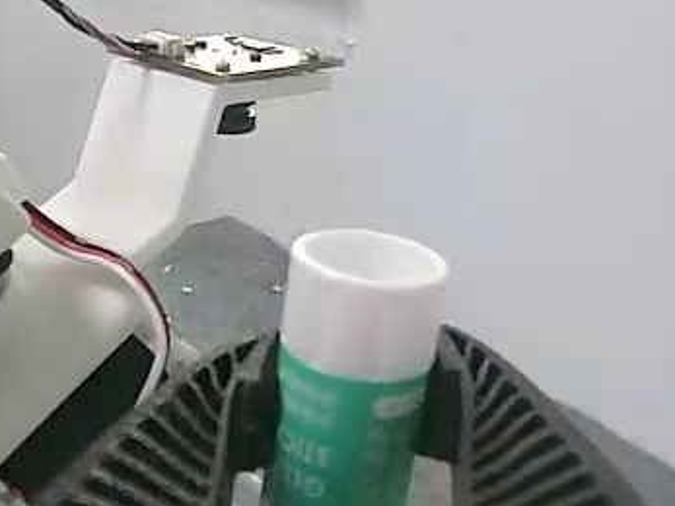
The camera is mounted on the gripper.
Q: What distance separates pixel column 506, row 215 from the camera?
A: around 56.3 cm
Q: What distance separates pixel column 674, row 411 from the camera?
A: around 50.5 cm
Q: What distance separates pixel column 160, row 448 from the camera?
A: around 10.0 cm
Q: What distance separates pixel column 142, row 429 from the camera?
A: around 10.3 cm
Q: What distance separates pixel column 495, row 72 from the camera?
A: around 54.5 cm
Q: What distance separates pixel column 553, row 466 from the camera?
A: around 9.6 cm
